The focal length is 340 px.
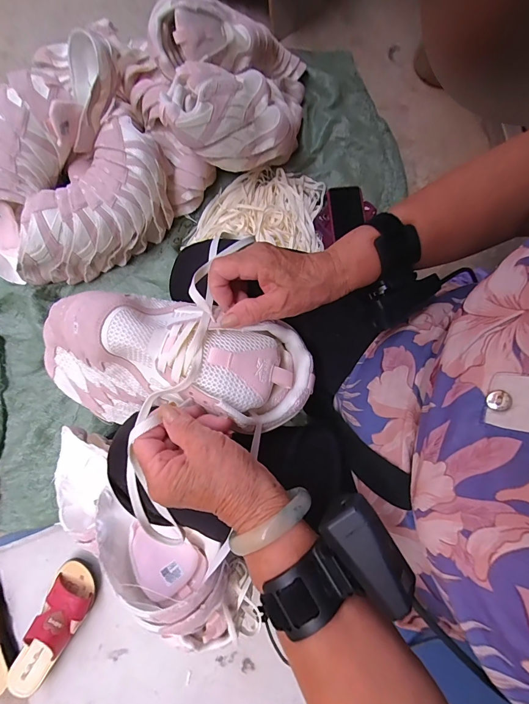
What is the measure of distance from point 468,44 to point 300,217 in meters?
0.405

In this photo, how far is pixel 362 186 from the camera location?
86.3 cm

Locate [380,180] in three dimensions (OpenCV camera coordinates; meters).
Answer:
(0.299, -0.440, 0.875)

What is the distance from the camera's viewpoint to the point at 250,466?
24.2 centimetres

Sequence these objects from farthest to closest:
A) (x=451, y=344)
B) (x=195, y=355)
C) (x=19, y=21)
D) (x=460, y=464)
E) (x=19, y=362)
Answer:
(x=19, y=21)
(x=19, y=362)
(x=195, y=355)
(x=451, y=344)
(x=460, y=464)

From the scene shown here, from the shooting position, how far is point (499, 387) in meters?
0.203

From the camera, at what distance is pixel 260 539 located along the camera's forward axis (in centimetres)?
22.6

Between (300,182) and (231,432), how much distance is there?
763 mm

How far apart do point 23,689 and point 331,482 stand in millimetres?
750

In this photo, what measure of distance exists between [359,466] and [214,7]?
84.2 cm

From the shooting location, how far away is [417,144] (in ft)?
2.974

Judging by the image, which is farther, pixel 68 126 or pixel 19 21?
pixel 19 21

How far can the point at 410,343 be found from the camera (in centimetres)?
31.3

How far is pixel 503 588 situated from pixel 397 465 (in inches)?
4.50

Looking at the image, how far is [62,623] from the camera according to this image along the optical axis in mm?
611

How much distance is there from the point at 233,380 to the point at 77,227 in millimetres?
565

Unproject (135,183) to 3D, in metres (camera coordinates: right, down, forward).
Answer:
(-0.254, -0.331, 0.668)

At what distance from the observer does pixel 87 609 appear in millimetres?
648

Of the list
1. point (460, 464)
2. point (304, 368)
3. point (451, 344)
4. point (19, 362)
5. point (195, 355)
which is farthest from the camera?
point (19, 362)

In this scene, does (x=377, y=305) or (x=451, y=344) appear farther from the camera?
(x=377, y=305)

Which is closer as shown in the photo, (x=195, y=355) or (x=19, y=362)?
(x=195, y=355)

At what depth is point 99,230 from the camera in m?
0.677

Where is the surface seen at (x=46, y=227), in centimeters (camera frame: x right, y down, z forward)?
(-41.6, -23.8, 64.9)
